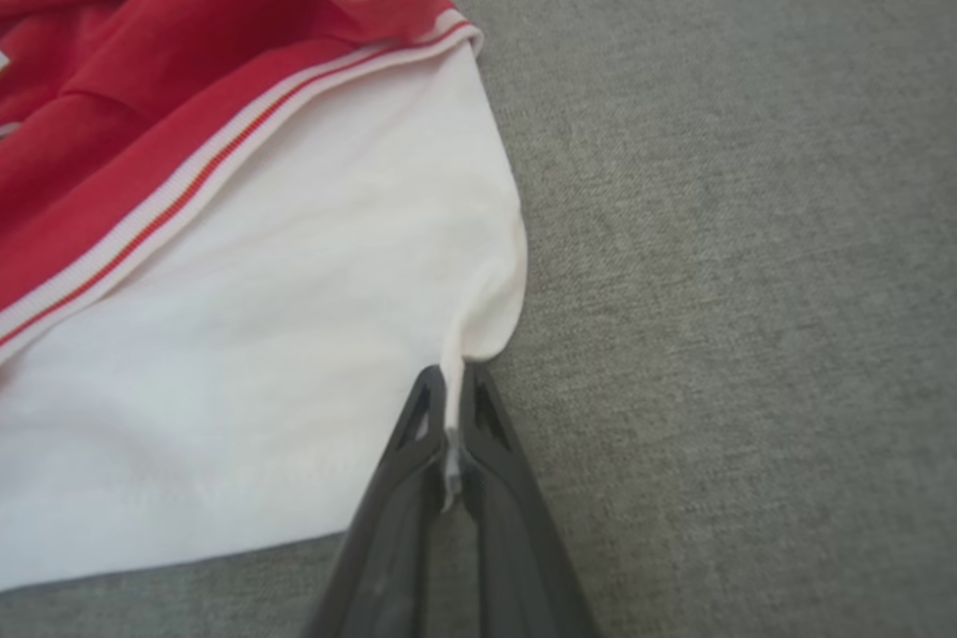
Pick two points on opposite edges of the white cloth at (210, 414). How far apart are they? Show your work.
Physical span ≈ 13.2 cm
Edges: (5, 589), (507, 161)
Span in pixels = √((507 − 5)² + (589 − 161)²) = 660 px
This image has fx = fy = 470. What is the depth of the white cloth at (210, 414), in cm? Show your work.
Depth = focal length × physical span / span in pixels = 470 × 13.2 / 660 = 9.4 cm
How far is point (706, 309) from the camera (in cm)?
8.9
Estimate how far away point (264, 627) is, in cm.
8.0
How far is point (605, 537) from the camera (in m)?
0.08
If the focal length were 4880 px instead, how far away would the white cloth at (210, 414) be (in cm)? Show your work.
Depth = focal length × physical span / span in pixels = 4880 × 13.2 / 660 = 97.6 cm
